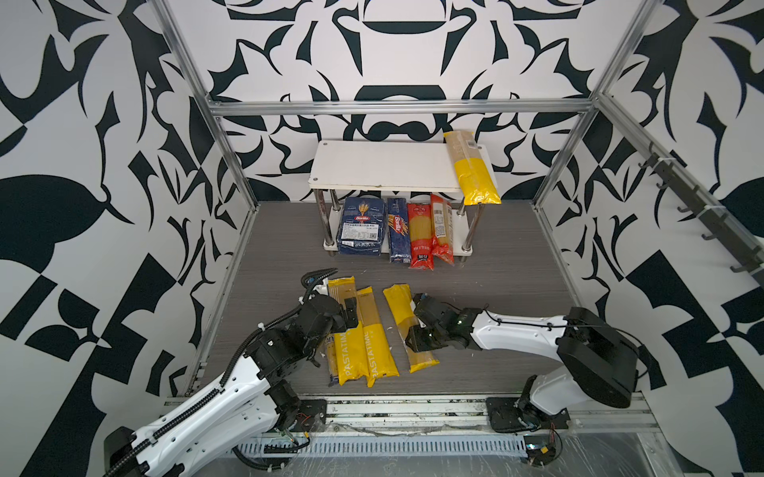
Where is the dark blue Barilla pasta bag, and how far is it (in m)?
(361, 219), 0.996 m
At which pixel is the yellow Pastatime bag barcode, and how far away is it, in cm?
(476, 180), 77.2 cm
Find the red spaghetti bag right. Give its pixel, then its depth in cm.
(420, 234), 101.6 cm
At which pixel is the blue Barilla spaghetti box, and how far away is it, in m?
(397, 211), 1.066 m
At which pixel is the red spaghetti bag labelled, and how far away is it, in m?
(441, 213), 1.053 m
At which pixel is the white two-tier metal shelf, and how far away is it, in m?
(332, 181), 0.804 m
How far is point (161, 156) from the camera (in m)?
0.766
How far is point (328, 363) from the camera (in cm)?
81.4
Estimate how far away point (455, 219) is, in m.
1.105
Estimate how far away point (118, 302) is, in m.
0.643
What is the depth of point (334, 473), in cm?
67.7
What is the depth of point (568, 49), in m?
0.842
